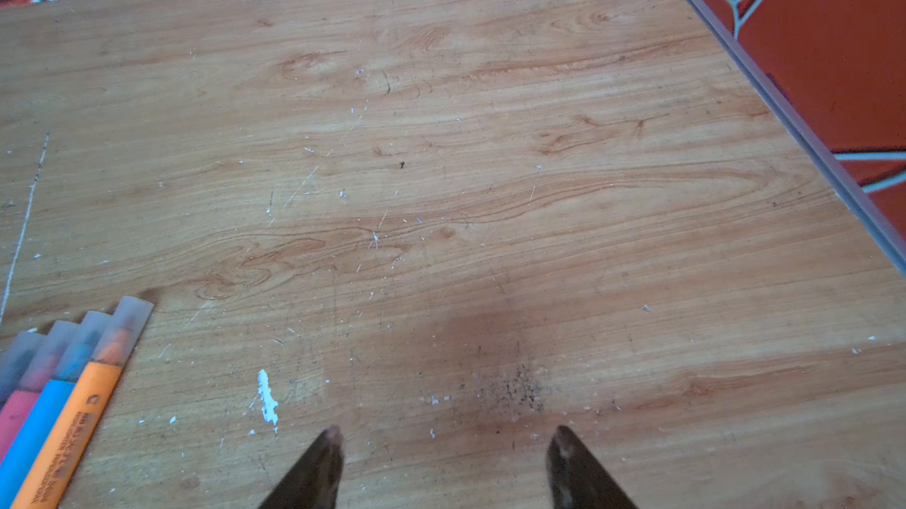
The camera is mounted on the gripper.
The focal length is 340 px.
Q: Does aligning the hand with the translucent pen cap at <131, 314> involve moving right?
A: No.
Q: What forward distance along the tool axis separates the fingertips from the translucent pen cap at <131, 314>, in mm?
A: 100
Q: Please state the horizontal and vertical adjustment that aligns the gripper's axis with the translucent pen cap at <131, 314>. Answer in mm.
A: left: 179; down: 31
